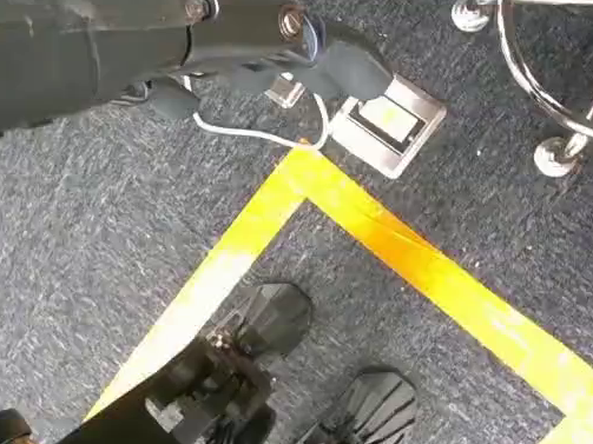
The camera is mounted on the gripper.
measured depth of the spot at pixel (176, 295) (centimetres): 83.5
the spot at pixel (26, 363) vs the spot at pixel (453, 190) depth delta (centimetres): 17.3
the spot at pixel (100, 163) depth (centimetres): 84.3
